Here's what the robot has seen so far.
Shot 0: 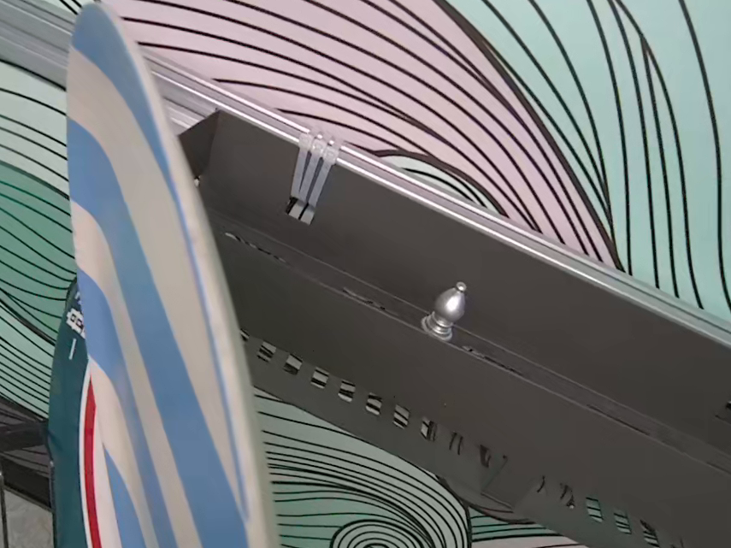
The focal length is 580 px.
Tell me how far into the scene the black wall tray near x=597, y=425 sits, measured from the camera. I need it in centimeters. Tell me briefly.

Roughly 23.1 centimeters.

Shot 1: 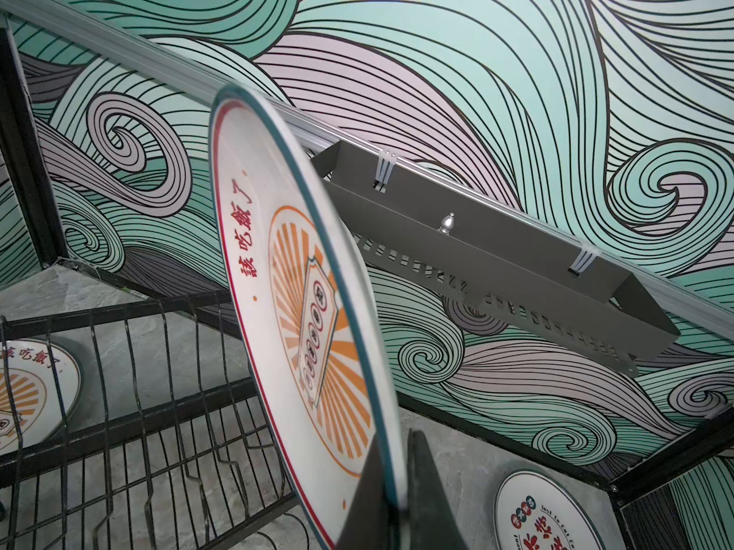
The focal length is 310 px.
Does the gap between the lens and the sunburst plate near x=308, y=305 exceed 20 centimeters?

No

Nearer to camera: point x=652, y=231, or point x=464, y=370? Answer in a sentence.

Point x=652, y=231 is closer to the camera.

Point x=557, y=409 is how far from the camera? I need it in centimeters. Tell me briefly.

55.9 centimeters from the camera.

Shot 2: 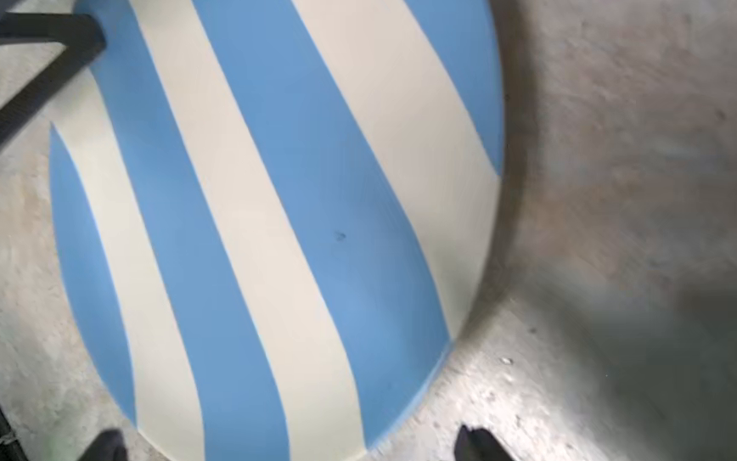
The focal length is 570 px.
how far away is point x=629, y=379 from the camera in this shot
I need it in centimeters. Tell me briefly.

Maybe 13.2 centimeters.

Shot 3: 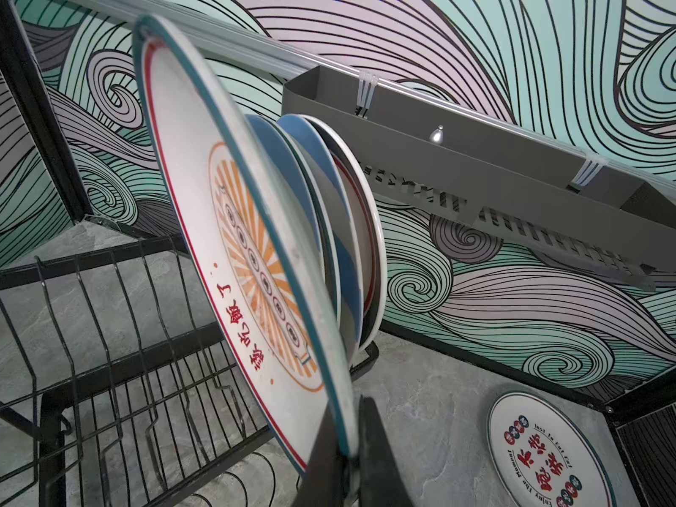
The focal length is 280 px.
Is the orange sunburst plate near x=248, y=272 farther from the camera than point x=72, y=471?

No

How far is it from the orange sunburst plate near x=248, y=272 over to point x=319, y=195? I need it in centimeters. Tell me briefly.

approx 6.0 centimeters

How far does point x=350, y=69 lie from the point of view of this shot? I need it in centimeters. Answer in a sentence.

Point x=350, y=69 sits about 34.2 centimeters away.

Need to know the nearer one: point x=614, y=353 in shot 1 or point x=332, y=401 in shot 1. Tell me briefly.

point x=332, y=401 in shot 1

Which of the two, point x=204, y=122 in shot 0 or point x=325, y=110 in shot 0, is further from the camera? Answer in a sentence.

Point x=325, y=110 in shot 0 is farther.

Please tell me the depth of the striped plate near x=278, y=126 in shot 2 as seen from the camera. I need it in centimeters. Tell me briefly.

Maybe 16.9 centimeters.

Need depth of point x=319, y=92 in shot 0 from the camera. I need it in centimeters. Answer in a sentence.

It's 35.5 centimeters away.

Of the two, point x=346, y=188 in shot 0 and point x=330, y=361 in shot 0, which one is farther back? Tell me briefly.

Point x=346, y=188 in shot 0, by depth.

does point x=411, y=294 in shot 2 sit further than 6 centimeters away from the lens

Yes

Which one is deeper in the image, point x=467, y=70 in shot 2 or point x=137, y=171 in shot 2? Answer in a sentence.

It's point x=137, y=171 in shot 2.

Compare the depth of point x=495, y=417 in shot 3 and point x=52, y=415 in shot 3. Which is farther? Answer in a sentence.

Point x=495, y=417 in shot 3, it's more distant.

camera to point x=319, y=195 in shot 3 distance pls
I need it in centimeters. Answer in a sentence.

The depth is 16.3 centimeters.

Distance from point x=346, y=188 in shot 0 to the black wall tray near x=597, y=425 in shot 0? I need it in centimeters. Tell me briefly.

~17.5 centimeters

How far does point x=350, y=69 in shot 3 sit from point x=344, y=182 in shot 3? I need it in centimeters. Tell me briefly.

23.7 centimeters

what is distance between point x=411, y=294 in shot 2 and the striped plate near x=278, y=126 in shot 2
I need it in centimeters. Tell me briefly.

6.0 centimeters or so.

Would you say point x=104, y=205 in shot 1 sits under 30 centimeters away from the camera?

No

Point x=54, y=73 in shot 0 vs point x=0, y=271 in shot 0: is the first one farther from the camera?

No

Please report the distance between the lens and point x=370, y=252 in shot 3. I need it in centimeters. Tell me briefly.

About 17.9 centimeters from the camera.

